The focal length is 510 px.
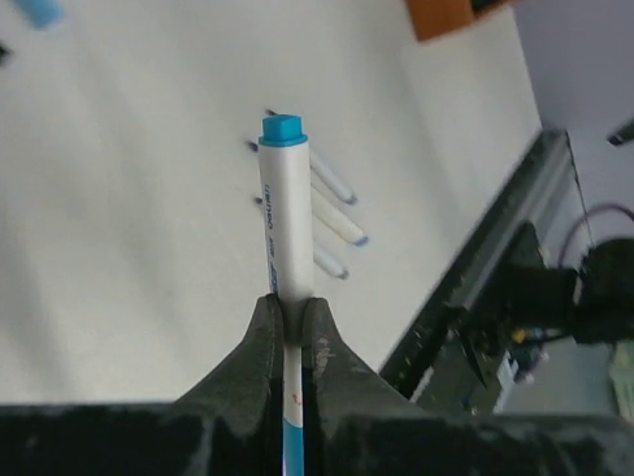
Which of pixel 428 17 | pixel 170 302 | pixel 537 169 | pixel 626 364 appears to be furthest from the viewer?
pixel 626 364

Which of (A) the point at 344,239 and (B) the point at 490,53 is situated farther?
(B) the point at 490,53

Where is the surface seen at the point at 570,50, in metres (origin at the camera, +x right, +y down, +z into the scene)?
(0.315, -0.233, 0.632)

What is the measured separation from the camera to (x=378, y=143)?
0.379 m

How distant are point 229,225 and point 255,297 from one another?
1.70 inches

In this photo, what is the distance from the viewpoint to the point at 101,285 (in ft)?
0.720

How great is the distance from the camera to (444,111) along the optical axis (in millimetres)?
460

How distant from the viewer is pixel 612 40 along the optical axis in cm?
60.4

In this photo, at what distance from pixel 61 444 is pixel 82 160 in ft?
0.678

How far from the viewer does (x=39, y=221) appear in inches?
7.91

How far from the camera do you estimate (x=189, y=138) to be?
0.256 m

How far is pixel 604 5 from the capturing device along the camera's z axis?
1.932 feet

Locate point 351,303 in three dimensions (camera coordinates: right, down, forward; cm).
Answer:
(2.3, 4.5, 34.8)

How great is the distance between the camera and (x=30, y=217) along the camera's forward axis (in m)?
0.198

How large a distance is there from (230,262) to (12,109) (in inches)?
4.88

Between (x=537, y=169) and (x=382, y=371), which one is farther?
(x=537, y=169)

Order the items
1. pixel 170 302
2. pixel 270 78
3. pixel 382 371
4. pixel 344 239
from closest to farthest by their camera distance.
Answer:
pixel 170 302
pixel 270 78
pixel 344 239
pixel 382 371

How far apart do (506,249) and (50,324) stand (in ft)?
1.495

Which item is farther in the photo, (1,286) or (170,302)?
(170,302)

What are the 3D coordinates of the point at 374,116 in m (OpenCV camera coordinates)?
(0.042, -0.090, 0.376)

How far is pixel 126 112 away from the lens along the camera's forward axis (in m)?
0.231

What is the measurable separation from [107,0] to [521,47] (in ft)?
1.897

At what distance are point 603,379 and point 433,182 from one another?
568 mm
